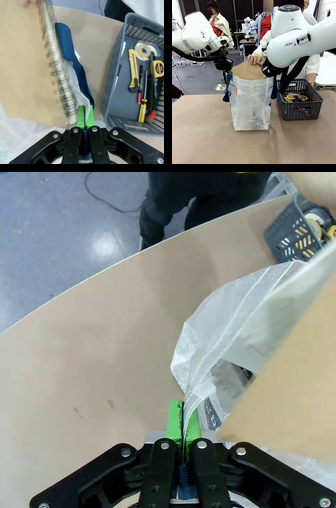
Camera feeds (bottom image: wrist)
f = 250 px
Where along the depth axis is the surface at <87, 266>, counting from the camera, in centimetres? 132.1 cm.
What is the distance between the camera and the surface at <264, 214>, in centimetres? 42.5 cm.
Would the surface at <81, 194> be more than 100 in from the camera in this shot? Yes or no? No.
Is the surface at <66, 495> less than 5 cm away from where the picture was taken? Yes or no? No.
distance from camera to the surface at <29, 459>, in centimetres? 36.8 cm.
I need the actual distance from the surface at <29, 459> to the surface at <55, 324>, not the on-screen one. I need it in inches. 9.6 in.
